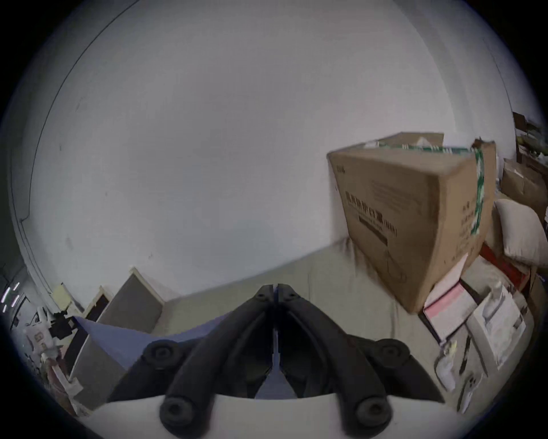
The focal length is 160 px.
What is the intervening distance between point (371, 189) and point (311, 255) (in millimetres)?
550

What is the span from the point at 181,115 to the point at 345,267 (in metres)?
1.092

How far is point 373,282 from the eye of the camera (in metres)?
0.578

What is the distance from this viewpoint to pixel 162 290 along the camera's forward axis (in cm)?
101.4

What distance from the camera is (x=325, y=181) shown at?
78.5 centimetres

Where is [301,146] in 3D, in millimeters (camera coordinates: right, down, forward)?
(130, -346, 709)

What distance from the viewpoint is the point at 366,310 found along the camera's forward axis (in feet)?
1.595

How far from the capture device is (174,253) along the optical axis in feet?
2.922

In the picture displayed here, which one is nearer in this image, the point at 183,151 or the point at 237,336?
the point at 237,336

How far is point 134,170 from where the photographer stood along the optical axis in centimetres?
67.0

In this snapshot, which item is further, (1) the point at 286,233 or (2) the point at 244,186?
(1) the point at 286,233

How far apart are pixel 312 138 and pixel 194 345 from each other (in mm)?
809

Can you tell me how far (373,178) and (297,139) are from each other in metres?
0.410

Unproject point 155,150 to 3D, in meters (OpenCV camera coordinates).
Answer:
(-0.619, -0.361, 0.647)

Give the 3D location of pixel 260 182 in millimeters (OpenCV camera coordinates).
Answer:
(-65, -182, 767)

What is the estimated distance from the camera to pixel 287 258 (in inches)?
37.21

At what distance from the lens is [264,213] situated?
0.830 m

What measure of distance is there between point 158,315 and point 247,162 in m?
1.281

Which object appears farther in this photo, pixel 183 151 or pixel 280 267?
pixel 280 267

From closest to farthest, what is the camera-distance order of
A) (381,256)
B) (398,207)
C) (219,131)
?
1. (398,207)
2. (381,256)
3. (219,131)

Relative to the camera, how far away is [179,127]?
622 millimetres

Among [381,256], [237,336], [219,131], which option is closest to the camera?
[237,336]

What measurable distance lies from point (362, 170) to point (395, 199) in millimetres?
175
